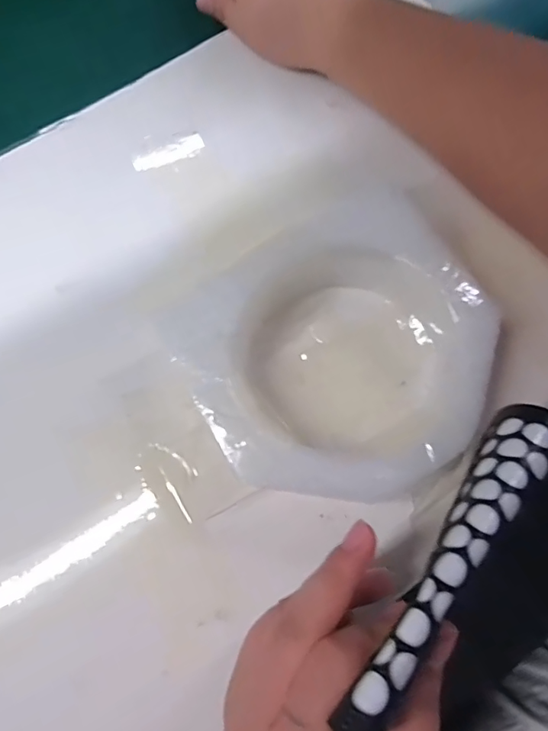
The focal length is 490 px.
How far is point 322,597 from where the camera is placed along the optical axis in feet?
0.55

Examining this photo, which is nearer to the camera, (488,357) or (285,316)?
(488,357)

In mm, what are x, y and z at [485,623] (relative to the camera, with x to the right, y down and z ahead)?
(110, 134, 255)

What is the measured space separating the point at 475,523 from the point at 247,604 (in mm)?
118

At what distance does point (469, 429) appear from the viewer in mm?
219

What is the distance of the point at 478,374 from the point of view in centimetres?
22.6

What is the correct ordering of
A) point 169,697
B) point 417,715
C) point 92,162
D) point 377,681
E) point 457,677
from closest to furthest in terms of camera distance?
point 377,681 < point 417,715 < point 169,697 < point 457,677 < point 92,162

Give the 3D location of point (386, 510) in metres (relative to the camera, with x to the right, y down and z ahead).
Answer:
(0.056, 0.072, 0.245)

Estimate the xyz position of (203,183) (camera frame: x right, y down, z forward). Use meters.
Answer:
(-0.045, -0.116, 0.312)

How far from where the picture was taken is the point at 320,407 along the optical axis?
0.26 m

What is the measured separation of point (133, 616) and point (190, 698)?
4.5 centimetres

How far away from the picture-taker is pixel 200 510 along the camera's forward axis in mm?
245

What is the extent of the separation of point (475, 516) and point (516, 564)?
114 mm

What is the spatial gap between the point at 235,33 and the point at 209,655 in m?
0.37

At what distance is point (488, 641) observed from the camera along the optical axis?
0.828 ft

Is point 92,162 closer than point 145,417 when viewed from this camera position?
No

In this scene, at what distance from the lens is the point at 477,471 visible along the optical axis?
0.609 feet

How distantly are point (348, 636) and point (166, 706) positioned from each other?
4.53 inches

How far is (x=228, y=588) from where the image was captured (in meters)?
0.23

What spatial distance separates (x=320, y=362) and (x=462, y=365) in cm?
7.5

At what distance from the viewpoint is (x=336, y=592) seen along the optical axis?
0.550 ft

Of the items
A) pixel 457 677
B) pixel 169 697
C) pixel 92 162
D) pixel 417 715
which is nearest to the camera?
pixel 417 715

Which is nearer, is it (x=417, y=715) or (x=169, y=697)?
(x=417, y=715)
